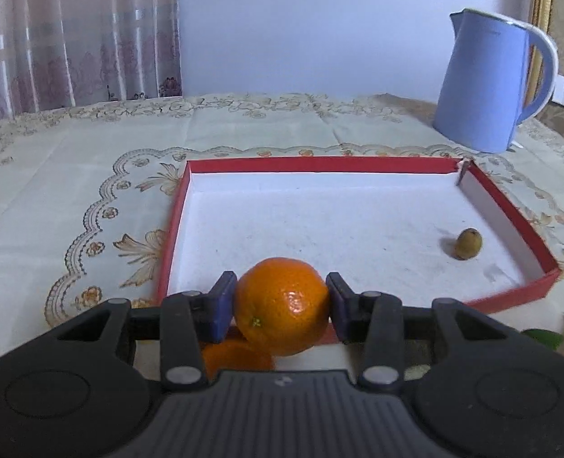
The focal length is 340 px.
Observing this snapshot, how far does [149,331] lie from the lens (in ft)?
0.314

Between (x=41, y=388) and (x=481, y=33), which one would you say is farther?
(x=481, y=33)

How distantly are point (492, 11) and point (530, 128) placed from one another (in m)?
0.461

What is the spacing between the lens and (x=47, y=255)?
0.244 metres

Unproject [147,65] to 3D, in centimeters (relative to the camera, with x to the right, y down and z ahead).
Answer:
(-51.0, -60.4, 108.7)

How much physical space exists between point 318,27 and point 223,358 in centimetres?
110.8

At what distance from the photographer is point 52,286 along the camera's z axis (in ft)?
0.723

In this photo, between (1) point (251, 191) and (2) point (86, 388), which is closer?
(2) point (86, 388)

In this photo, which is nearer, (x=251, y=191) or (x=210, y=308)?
(x=210, y=308)

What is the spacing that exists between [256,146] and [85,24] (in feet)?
2.501

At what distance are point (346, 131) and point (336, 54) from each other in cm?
70.5

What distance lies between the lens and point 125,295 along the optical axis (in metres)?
0.225

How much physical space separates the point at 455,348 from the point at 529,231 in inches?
10.80

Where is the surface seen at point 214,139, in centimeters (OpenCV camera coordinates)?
(-9.0, -11.9, 43.5)

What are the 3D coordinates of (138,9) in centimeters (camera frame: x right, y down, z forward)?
(-51.1, -75.6, 91.5)

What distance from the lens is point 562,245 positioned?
0.955 feet

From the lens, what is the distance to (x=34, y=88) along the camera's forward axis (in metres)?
0.698

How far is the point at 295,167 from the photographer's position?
0.333 meters

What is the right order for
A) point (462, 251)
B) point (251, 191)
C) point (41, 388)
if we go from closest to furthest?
point (41, 388)
point (462, 251)
point (251, 191)

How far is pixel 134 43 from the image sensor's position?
978 millimetres

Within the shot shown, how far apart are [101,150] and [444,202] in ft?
1.421

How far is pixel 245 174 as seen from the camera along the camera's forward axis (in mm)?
328

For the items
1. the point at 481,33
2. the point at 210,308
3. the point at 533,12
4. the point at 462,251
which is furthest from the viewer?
the point at 533,12
